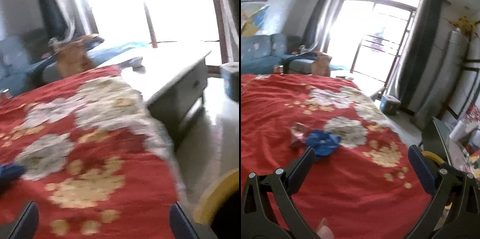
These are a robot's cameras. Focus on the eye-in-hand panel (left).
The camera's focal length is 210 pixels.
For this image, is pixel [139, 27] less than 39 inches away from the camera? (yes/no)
No.
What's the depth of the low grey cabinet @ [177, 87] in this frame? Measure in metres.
It's about 0.973 metres away.
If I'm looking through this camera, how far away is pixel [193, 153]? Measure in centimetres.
It's roughly 108.7 centimetres from the lens.
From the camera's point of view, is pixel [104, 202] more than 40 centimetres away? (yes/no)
No.
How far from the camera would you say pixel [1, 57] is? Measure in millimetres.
It's 2391 millimetres away.
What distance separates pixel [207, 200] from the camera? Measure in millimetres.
216 millimetres.
